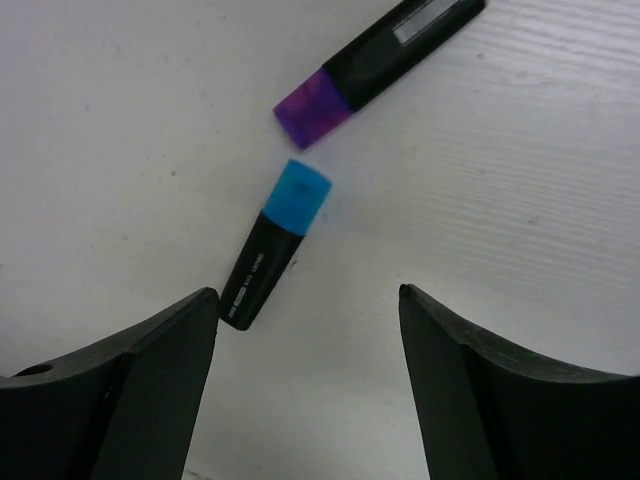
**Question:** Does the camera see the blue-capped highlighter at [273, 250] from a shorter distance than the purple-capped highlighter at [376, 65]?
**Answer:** No.

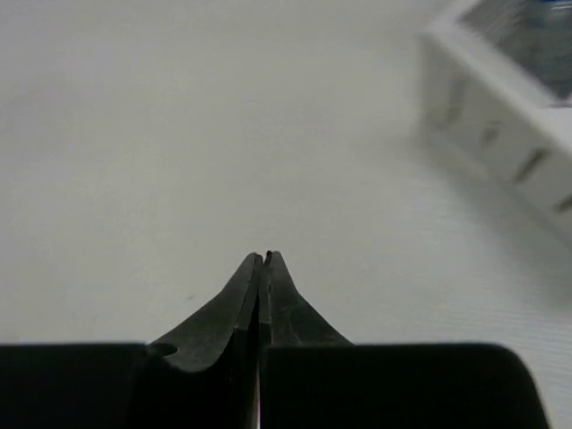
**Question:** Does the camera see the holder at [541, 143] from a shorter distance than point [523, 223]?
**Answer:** Yes.

